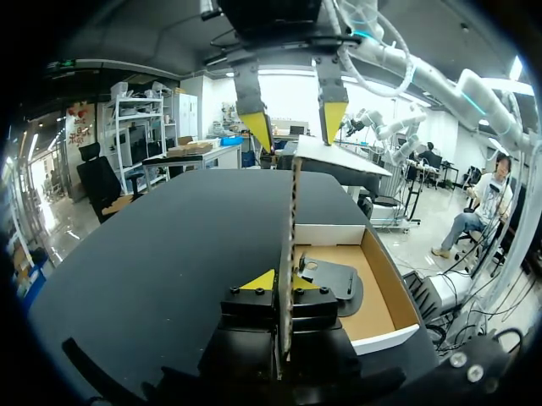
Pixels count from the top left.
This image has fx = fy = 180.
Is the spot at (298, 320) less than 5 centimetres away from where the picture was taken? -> No.
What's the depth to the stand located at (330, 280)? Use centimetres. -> 21.3 centimetres.
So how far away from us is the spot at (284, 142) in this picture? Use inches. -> 158.6 inches.
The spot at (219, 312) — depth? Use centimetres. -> 18.0 centimetres.
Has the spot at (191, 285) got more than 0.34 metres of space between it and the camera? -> No.
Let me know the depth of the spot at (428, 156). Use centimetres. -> 344.7 centimetres.
